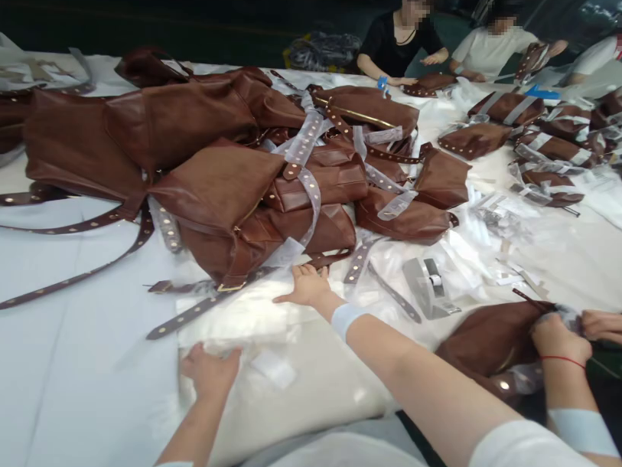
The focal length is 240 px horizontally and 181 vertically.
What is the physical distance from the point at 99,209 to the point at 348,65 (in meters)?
2.500

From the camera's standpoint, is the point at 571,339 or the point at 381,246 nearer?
the point at 571,339

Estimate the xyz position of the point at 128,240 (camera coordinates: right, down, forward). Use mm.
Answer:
(-438, 23, 682)

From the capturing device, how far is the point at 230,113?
639 millimetres

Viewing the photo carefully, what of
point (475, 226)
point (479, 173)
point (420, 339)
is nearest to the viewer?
point (420, 339)

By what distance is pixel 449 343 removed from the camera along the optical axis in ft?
1.792

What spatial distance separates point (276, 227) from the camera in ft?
2.195

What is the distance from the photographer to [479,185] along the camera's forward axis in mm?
933

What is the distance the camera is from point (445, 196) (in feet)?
2.458

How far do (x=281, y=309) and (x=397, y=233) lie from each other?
41.9 centimetres

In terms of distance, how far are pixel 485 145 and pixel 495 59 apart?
4.728 ft

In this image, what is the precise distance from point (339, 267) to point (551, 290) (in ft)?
2.397

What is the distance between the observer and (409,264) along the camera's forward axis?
672mm

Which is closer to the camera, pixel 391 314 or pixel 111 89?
pixel 391 314

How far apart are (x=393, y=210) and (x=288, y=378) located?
0.572 m

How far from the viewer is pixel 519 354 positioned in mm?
452

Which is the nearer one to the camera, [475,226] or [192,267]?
[192,267]

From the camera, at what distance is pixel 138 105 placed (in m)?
0.554

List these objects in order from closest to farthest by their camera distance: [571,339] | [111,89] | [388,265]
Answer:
[571,339], [388,265], [111,89]

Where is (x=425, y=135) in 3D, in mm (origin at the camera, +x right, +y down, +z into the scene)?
(631, -717, 1213)

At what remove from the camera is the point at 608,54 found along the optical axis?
1.451 m

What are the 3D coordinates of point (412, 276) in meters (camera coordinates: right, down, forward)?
(0.295, 0.166, 0.657)

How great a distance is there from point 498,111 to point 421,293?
1.388 metres
